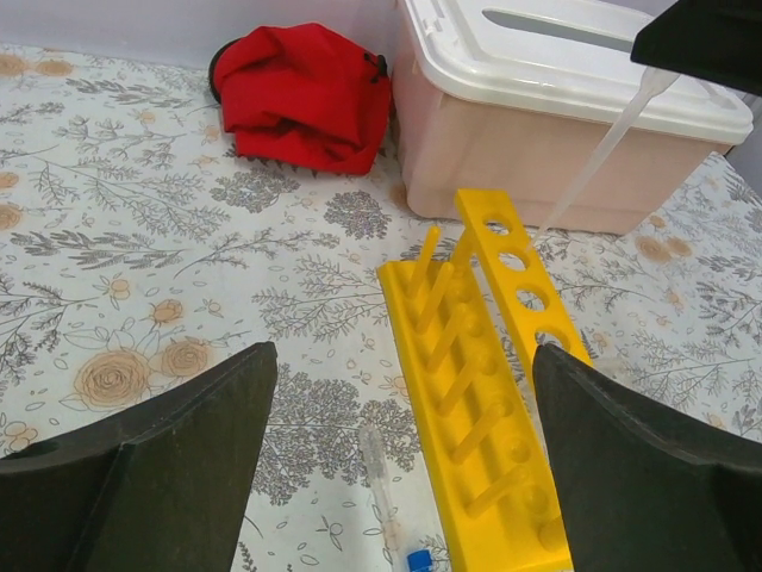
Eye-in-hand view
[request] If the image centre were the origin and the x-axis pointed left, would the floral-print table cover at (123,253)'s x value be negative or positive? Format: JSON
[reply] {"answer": "positive"}
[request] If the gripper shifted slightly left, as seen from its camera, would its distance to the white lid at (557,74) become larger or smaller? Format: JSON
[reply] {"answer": "larger"}
